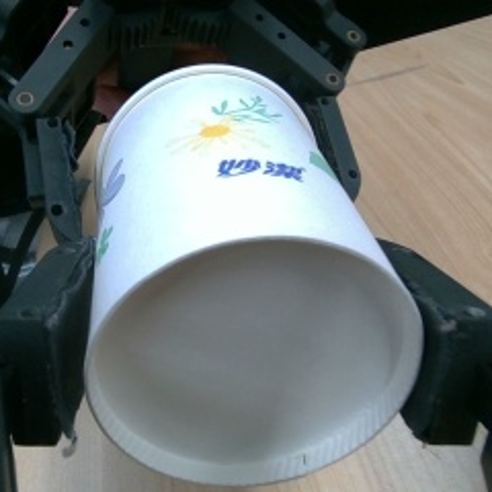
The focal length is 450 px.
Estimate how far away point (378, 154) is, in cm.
36.0
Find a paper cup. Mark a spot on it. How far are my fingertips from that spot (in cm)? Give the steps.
Where the fingertips would meet: pixel (224, 271), depth ~ 11.2 cm
Paper cup: pixel (253, 361), depth ~ 7.2 cm
Ahead = object depth - fingertip depth = 7.2 - 11.2 = -4.0 cm
Right of the fingertips ~ 0.1 cm
Down from the fingertips ~ 1.2 cm
Total distance = sqrt(ahead**2 + right**2 + down**2) = sqrt((-4.0)**2 + 0.1**2 + 1.2**2) = 4.2 cm
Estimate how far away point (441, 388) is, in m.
0.068
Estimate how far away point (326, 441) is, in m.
0.076
